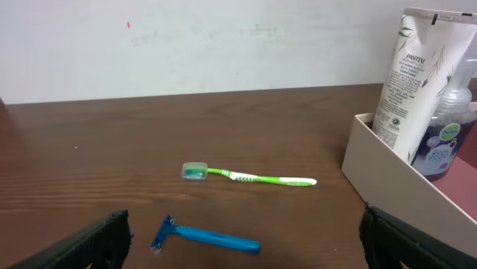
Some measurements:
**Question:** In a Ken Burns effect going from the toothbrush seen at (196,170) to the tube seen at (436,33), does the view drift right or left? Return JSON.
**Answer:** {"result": "right"}

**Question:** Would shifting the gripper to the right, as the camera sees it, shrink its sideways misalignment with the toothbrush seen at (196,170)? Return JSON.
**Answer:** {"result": "no"}

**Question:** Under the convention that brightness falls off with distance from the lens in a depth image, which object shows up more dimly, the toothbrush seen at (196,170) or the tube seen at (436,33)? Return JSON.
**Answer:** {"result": "the toothbrush"}

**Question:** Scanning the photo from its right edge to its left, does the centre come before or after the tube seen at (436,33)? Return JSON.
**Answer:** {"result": "after"}

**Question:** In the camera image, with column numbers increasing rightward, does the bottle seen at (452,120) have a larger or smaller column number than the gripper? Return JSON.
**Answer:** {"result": "larger"}

